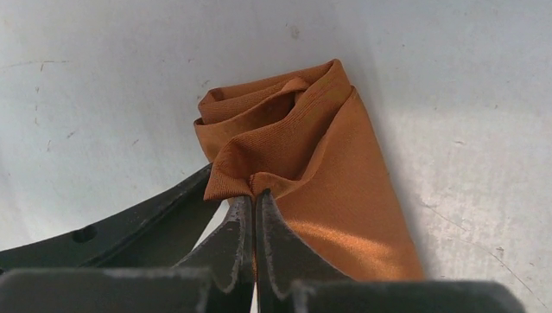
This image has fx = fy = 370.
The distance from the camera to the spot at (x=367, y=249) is 16 centimeters.
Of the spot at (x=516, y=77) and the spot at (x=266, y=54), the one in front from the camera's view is the spot at (x=516, y=77).
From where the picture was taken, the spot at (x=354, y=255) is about 16 centimeters away.
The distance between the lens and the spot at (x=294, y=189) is 14 centimeters.
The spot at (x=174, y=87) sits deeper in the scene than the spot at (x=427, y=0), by 6 centimeters.
